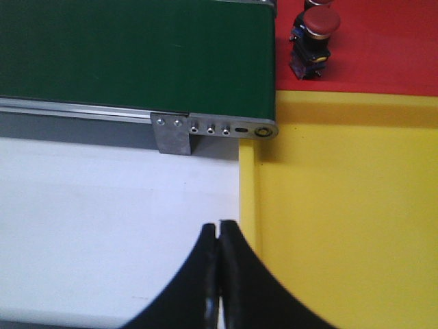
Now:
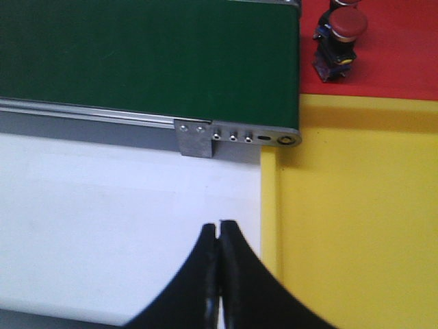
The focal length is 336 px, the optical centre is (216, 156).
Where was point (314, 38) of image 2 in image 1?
[290, 39]
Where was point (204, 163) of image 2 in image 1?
[182, 160]
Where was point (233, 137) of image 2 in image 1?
[210, 129]
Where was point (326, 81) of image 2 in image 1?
[302, 79]
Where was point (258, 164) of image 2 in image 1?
[236, 159]
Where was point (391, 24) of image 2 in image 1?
[363, 26]
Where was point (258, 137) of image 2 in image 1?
[235, 129]
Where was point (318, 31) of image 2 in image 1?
[294, 33]
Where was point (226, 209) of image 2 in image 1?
[205, 205]
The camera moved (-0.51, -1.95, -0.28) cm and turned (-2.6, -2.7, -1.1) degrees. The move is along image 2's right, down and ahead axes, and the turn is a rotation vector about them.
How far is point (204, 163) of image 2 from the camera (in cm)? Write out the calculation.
Match in image 1: (182, 160)
Lens distortion: small
With the camera's turn undone = (182, 160) rotated by (2.6, 2.7, 1.1) degrees = (198, 144)
Disparity in y = 144 - 163 = -19 px
Pixels from centre = 144 - 156 = -12 px
Depth = (focal length × move down - pixels from centre × move ahead) / disparity = (336 × (-1.95) - (-12) × (-0.28)) / (-19) = (-655.2 - 3.36) / (-19) = -658.56 / (-19) = 34.7 cm
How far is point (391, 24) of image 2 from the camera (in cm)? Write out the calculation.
Match in image 1: (363, 26)
Lens distortion: small
With the camera's turn undone = (363, 26) rotated by (2.6, 2.7, 1.1) degrees = (388, 8)
Disparity in y = 8 - 24 = -16 px
Pixels from centre = 8 - 156 = -148 px
Depth = (focal length × move down - pixels from centre × move ahead) / disparity = (336 × (-1.95) - (-148) × (-0.28)) / (-16) = (-655.2 - 41.44) / (-16) = -696.64 / (-16) = 43.5 cm
